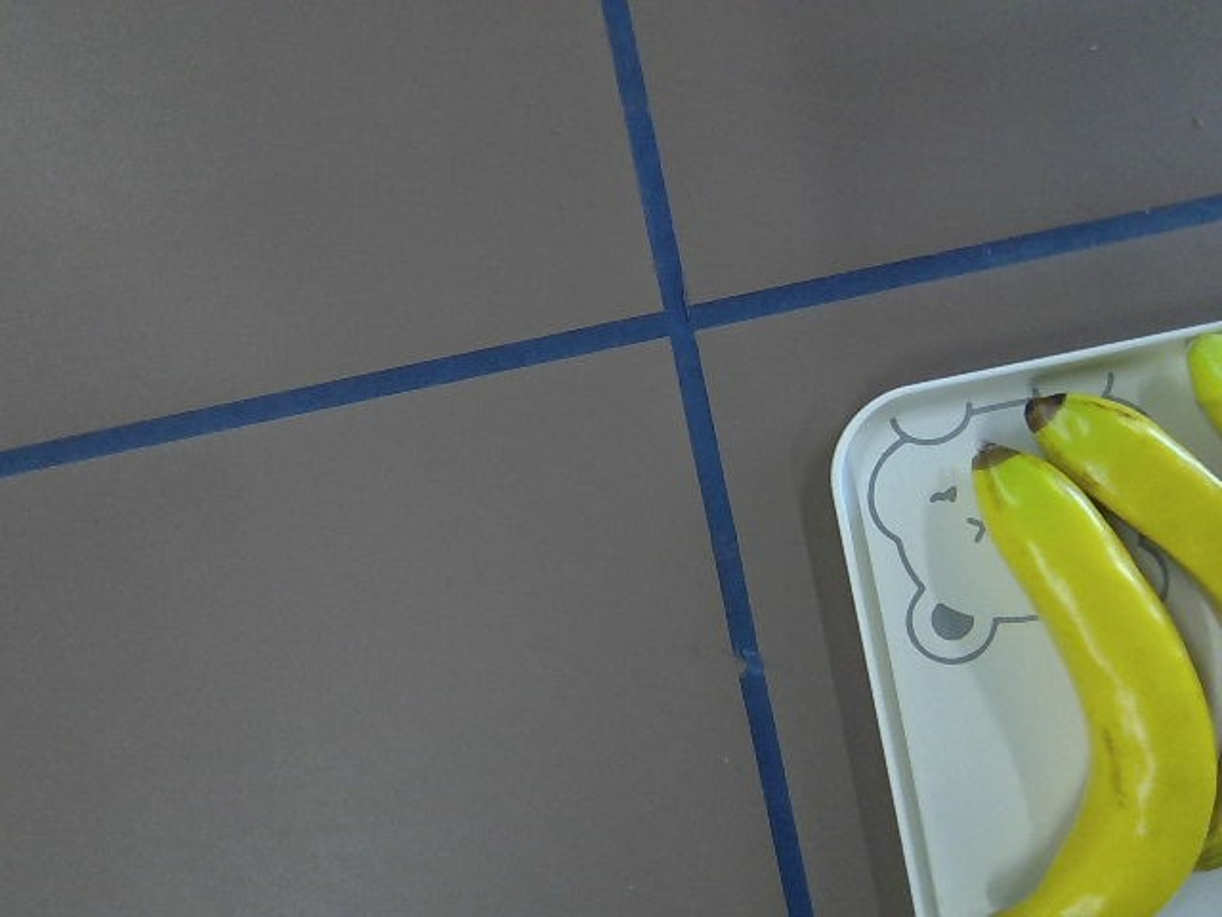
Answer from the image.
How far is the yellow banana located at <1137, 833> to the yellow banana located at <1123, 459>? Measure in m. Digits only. 0.136
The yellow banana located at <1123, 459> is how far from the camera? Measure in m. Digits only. 0.312
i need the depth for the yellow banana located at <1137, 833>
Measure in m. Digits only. 0.319
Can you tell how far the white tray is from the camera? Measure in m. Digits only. 0.346
